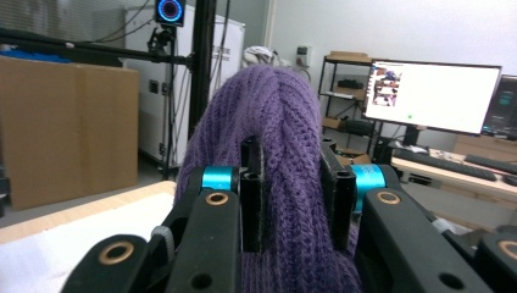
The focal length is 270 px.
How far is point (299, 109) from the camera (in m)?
0.09
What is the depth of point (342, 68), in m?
3.30
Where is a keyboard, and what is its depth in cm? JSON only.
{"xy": [406, 155], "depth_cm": 140.2}
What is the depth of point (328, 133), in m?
3.43
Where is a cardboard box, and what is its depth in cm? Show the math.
Location: (68, 103)
Edges: (69, 64), (69, 198)
Span in the image = 198 − 64 = 134 px
True span ≈ 86.5 cm
Depth = focal length × true span ÷ span in the image = 270 × 86.5 ÷ 134 = 174.3 cm
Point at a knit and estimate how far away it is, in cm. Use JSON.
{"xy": [265, 105], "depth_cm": 9.2}
